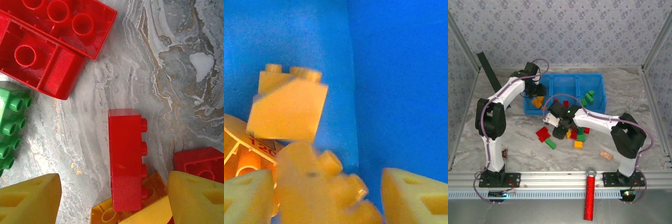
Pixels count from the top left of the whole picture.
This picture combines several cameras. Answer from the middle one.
Prompt: I need to know which of the blurred yellow brick @ column 319, row 190 and the sloped yellow brick @ column 287, row 108 is closer to the gripper fingertips. Tell me briefly.
Response: closer: the blurred yellow brick

